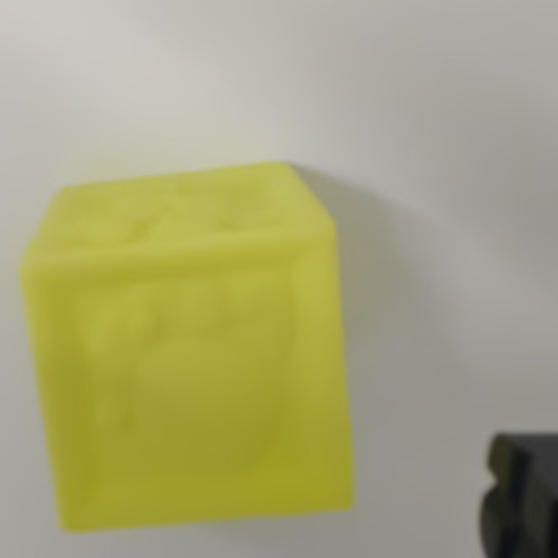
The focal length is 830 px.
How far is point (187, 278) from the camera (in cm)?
14.6
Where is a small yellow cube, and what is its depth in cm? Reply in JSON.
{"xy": [182, 293], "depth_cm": 14.7}
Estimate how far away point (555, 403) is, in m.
0.203
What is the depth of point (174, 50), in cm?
18.1
